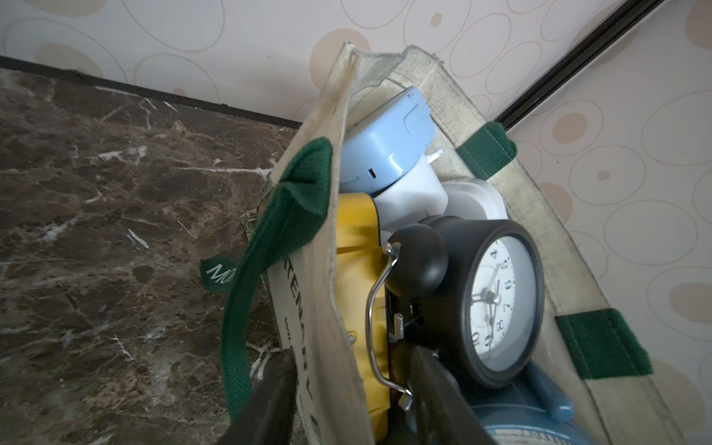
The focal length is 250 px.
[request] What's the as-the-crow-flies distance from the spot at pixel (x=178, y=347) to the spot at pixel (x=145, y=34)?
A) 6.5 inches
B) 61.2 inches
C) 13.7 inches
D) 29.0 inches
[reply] C) 13.7 inches
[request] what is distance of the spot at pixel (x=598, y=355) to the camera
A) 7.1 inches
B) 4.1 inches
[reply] A) 7.1 inches
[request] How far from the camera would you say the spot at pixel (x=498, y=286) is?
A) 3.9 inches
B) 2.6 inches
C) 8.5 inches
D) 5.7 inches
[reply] D) 5.7 inches
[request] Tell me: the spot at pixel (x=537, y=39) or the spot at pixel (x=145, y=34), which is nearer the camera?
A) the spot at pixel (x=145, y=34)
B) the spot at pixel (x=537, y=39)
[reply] A) the spot at pixel (x=145, y=34)
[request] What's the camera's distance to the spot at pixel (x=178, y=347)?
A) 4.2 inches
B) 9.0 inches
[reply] B) 9.0 inches
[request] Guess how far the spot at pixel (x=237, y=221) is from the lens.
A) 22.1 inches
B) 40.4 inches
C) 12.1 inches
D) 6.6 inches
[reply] C) 12.1 inches
